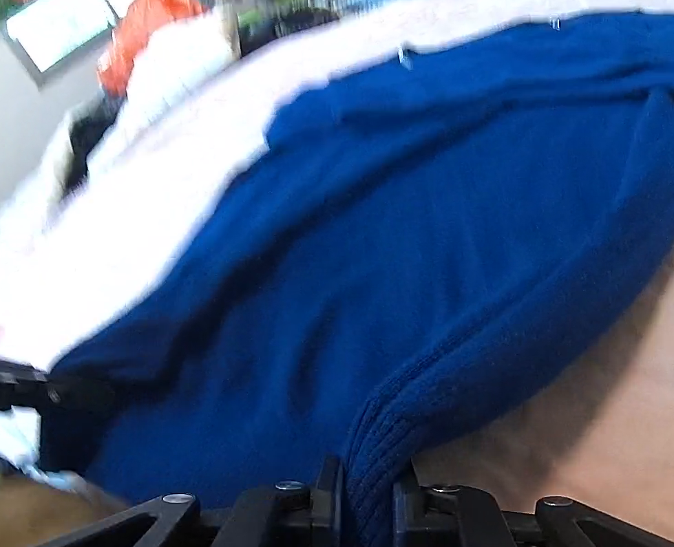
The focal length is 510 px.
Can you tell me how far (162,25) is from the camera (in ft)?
4.10

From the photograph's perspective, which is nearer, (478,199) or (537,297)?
(537,297)

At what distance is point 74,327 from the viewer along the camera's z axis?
17.31 inches

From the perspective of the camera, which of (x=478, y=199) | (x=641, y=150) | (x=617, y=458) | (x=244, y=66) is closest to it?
(x=617, y=458)

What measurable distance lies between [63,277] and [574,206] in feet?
1.88

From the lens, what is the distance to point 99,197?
0.80 m

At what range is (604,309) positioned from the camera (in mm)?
149

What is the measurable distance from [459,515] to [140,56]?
1.38 metres

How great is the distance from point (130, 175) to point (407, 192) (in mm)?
620

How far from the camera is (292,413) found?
207 millimetres

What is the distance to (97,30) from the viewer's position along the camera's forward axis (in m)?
2.23

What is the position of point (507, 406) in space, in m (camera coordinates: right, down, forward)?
(0.049, 0.038, 0.139)

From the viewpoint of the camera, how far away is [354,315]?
23.8 cm

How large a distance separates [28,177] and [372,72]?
7.019ft

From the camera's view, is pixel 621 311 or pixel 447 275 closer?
pixel 621 311

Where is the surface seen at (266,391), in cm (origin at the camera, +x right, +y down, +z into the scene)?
(-3.2, 5.3, 22.6)

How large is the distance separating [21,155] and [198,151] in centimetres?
193.1

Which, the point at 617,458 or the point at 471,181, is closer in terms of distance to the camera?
the point at 617,458

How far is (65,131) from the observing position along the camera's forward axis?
130.3cm

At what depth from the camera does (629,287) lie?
154 mm

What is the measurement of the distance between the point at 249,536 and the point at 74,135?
1.45m

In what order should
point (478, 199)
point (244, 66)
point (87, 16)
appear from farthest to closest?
1. point (87, 16)
2. point (244, 66)
3. point (478, 199)

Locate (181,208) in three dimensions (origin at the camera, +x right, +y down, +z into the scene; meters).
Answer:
(-0.161, -0.070, 0.514)
